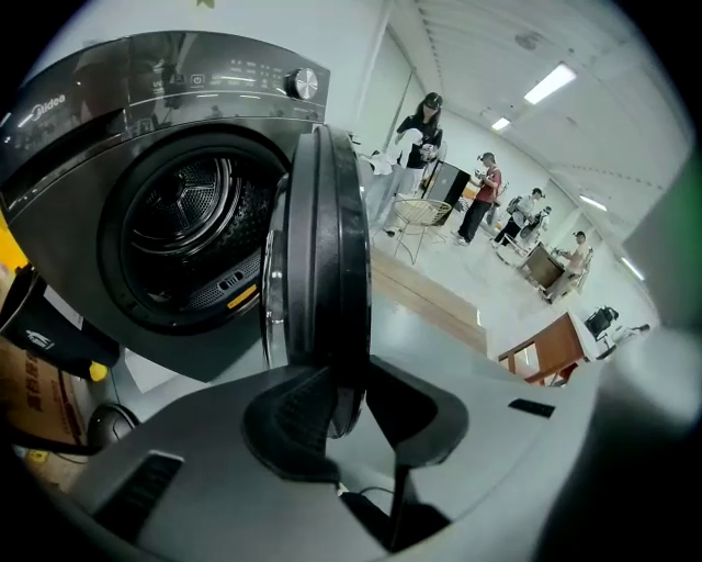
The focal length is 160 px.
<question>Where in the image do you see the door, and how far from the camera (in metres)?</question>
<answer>324,251, 0.08 m</answer>
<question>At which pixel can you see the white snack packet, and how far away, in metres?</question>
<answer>Not in this picture</answer>
